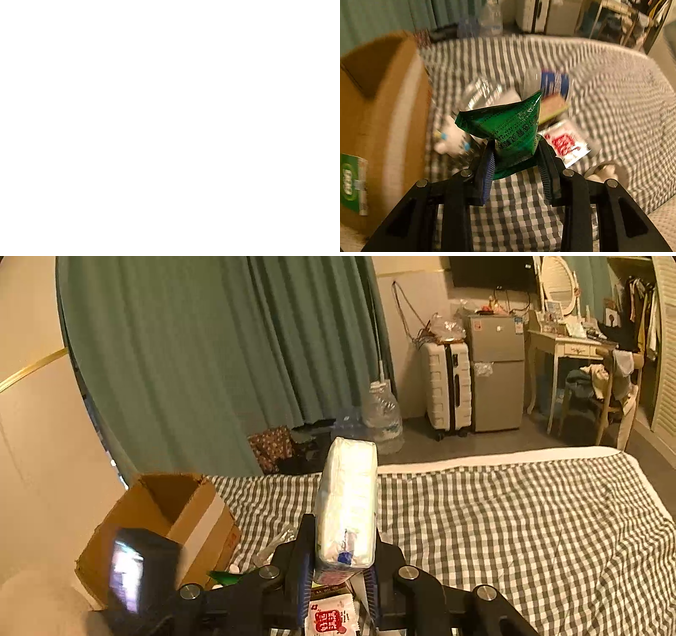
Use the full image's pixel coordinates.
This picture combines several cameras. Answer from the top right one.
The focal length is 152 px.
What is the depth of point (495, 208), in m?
0.188
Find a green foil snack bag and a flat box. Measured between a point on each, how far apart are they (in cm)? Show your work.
Green foil snack bag: pixel (509, 129), depth ≈ 9.5 cm
Flat box: pixel (552, 106), depth ≈ 20.9 cm
Difference across the image ≈ 5.8 cm
Depth difference = 20.9 − 9.5 = 11.4 cm
Straight-line distance = √(difference across the image² + depth difference²) = √(5.8² + 11.4²) = 12.8 cm
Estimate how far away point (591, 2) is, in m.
1.356
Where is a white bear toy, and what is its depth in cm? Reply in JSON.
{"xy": [450, 138], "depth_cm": 18.8}
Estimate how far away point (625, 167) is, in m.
0.222
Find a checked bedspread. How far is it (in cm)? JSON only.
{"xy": [614, 110], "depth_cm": 29.4}
